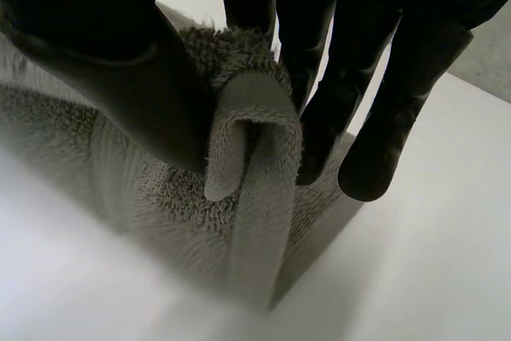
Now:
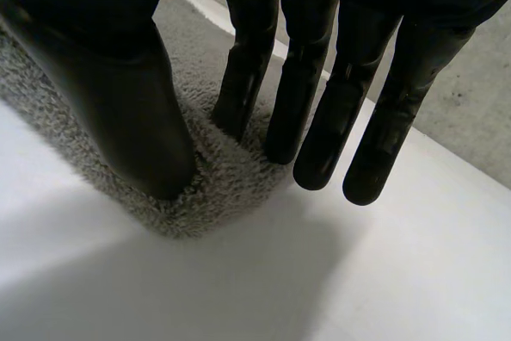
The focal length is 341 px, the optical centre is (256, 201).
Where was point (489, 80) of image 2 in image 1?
out of view
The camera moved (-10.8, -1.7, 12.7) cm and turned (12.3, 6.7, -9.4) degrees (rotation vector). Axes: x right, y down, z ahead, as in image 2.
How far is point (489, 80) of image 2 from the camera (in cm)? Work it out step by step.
Same point in image 1: out of view, so can't triangulate
Estimated depth: about 51.1 cm
